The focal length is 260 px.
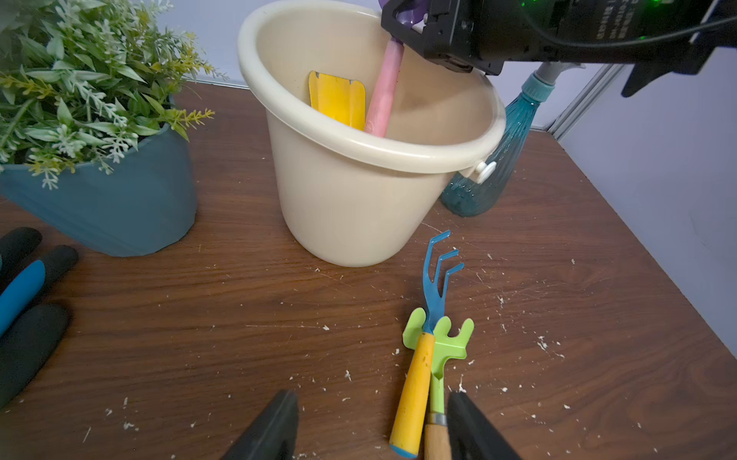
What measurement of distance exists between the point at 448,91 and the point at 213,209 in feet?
0.973

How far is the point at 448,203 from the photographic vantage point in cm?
41.0

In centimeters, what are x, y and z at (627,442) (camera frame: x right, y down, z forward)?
(29.5, 20.7, 29.1)

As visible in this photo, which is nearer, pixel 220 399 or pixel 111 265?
pixel 220 399

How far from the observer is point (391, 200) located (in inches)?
7.86

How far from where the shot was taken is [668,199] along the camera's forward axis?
514 mm

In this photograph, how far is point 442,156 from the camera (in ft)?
0.527

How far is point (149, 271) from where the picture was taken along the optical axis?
0.844ft

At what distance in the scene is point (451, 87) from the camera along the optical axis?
0.884 feet

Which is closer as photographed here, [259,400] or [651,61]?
[651,61]

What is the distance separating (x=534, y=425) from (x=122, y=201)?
1.415 feet

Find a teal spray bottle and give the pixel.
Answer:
[498,159]

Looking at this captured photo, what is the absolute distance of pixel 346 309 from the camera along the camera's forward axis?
28.7cm

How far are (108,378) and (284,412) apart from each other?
0.231m

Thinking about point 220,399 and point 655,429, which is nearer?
point 220,399

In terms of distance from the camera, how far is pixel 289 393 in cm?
9.0

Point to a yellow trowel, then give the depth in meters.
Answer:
[339,100], 0.294 meters

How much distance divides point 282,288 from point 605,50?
302 millimetres

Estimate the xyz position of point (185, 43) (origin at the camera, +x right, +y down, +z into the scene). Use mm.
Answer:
(-136, -142, 192)
